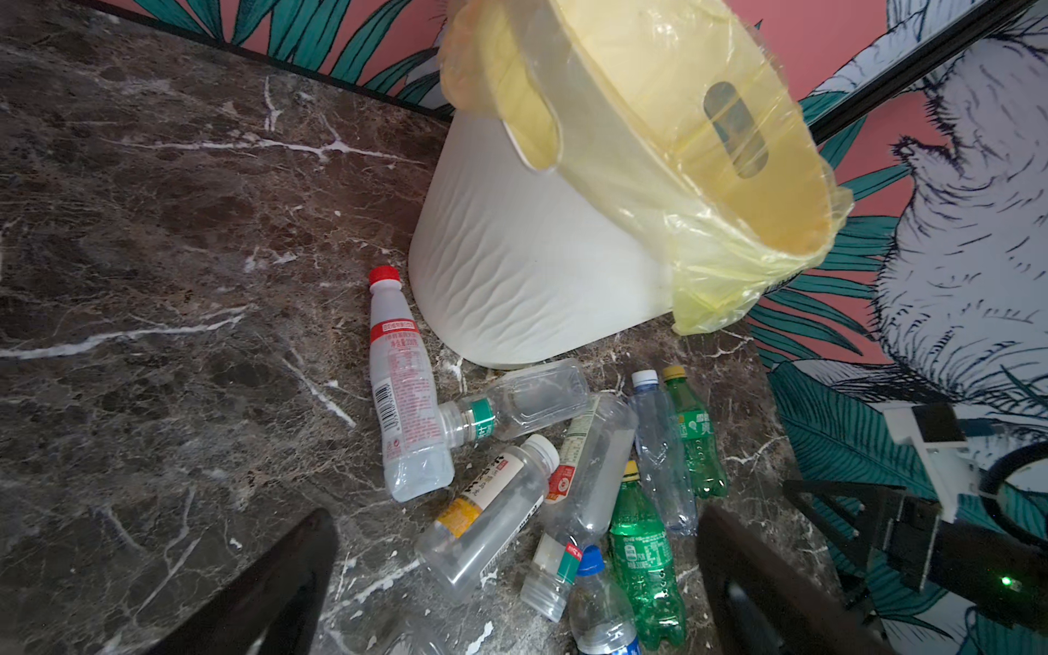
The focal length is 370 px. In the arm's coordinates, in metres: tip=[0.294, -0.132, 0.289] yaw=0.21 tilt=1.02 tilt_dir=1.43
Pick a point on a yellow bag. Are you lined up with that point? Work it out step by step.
Yellow bag: at (638, 94)
Where the gripper would land, going straight down: (358, 516)
Gap right in the picture ≈ 0.168 m
Gap up in the picture ≈ 0.347 m
Picture right, in the arm's axes = (cos(yaw), sin(yaw)) = (cos(0.21), sin(0.21)) = (0.978, 0.208)
Picture up, in the arm's axes = (-sin(yaw), cos(yaw)) = (-0.208, 0.978)
Move = gap right × picture right + gap up × picture up = 0.168 × (0.978, 0.208) + 0.347 × (-0.208, 0.978) = (0.092, 0.374) m
New position = tip + move = (0.294, -0.132) + (0.092, 0.374) = (0.386, 0.242) m
Length of the move = √(0.092² + 0.374²) = 0.385 m
Lined up (within 0.02 m)? 0.385 ≥ 0.02, so no
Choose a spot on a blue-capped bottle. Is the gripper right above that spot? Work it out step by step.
Blue-capped bottle: at (598, 606)
Where the gripper would land, going straight down: (358, 516)
Gap right in the picture ≈ 0.221 m
Gap up in the picture ≈ -0.073 m
Picture right, in the arm's axes = (cos(yaw), sin(yaw)) = (cos(0.21), sin(0.21)) = (0.978, 0.208)
Picture up, in the arm's axes = (-sin(yaw), cos(yaw)) = (-0.208, 0.978)
Move = gap right × picture right + gap up × picture up = 0.221 × (0.978, 0.208) + (-0.073) × (-0.208, 0.978) = (0.231, -0.025) m
New position = tip + move = (0.294, -0.132) + (0.231, -0.025) = (0.525, -0.157) m
Length of the move = √(0.231² + (-0.025)²) = 0.232 m
Lined up (within 0.02 m)? 0.232 ≥ 0.02, so no
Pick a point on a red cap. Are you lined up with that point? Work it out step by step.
Red cap: at (380, 274)
Where the gripper would land, going straight down: (358, 516)
Gap right in the picture ≈ -0.019 m (as if seen from straight overhead; perspective puts the point's pixel right of the landing spot)
Gap up in the picture ≈ 0.203 m
Picture right, in the arm's axes = (cos(yaw), sin(yaw)) = (cos(0.21), sin(0.21)) = (0.978, 0.208)
Picture up, in the arm's axes = (-sin(yaw), cos(yaw)) = (-0.208, 0.978)
Move = gap right × picture right + gap up × picture up = -0.019 × (0.978, 0.208) + 0.203 × (-0.208, 0.978) = (-0.061, 0.195) m
New position = tip + move = (0.294, -0.132) + (-0.061, 0.195) = (0.233, 0.063) m
Length of the move = √((-0.061)² + 0.195²) = 0.204 m
Lined up (within 0.02 m)? 0.204 ≥ 0.02, so no
